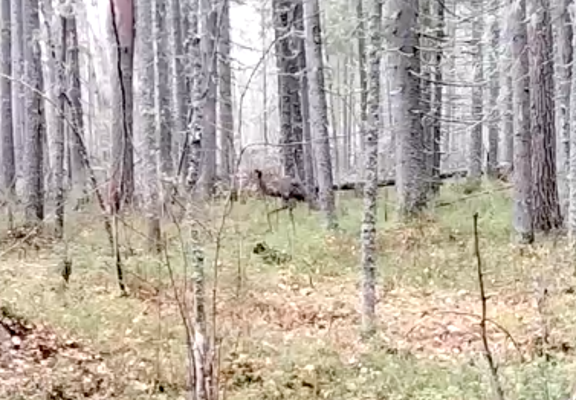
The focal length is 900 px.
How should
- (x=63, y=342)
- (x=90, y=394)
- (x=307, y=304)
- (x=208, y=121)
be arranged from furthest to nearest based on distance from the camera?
1. (x=208, y=121)
2. (x=307, y=304)
3. (x=63, y=342)
4. (x=90, y=394)

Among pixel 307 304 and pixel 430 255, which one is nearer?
pixel 307 304

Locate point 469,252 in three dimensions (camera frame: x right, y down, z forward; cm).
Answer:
(223, 65, 1099)

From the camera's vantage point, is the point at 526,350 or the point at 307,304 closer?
the point at 526,350

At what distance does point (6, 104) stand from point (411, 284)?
34.7ft

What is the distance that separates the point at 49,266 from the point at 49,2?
31.2ft

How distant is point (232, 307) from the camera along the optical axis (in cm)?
814

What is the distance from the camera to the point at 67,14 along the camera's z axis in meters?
13.2

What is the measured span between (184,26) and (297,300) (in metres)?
12.4

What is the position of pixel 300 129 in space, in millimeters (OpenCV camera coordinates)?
(248, -1420, 18102)

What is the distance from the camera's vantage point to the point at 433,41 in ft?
58.2

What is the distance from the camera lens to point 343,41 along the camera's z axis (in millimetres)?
21939

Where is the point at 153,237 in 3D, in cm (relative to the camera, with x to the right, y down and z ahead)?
(-156, 44, 1061)

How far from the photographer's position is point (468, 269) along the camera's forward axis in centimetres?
1012

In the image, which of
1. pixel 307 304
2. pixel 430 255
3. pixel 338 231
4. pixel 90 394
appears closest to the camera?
pixel 90 394

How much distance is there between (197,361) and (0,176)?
1556 centimetres

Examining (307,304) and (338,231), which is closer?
(307,304)

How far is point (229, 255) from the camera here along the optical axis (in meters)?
10.7

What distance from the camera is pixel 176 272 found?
9.81 metres

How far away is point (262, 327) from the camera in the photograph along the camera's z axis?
308 inches

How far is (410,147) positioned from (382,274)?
3.93 m

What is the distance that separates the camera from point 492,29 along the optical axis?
55.3 feet

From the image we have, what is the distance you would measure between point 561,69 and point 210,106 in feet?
21.5
